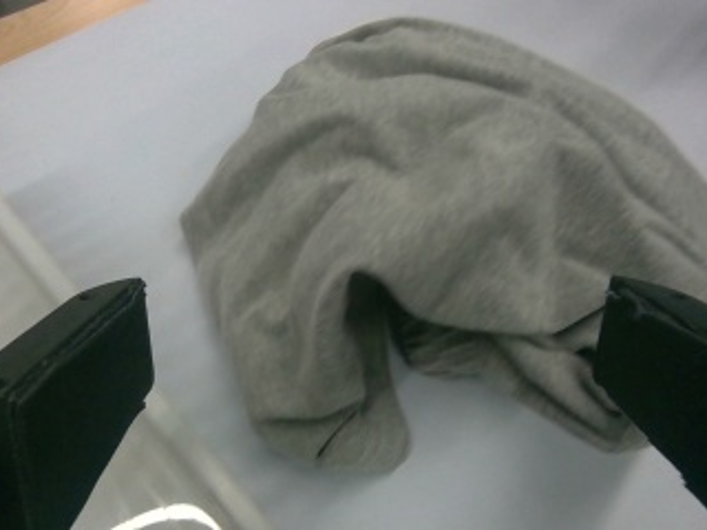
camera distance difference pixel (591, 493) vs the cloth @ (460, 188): 5.0cm
